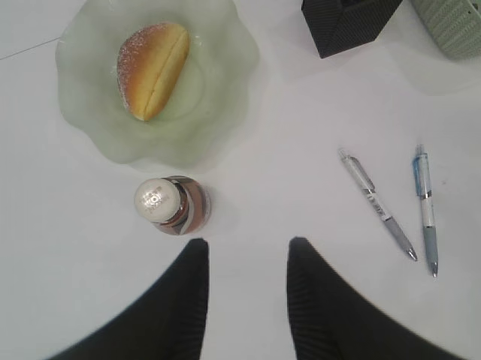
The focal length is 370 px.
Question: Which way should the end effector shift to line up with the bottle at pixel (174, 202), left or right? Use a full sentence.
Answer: With respect to the fingers, the bottle at pixel (174, 202) is located on the left.

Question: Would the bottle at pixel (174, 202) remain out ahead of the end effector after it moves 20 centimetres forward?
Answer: No.

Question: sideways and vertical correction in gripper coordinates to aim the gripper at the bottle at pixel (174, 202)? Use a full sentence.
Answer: In the gripper frame, pointing the fingers straight at the bottle at pixel (174, 202) calls for a shift of 5.1 centimetres to the left and 4.8 centimetres down.

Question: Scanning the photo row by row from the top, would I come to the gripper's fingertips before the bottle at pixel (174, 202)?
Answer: No.

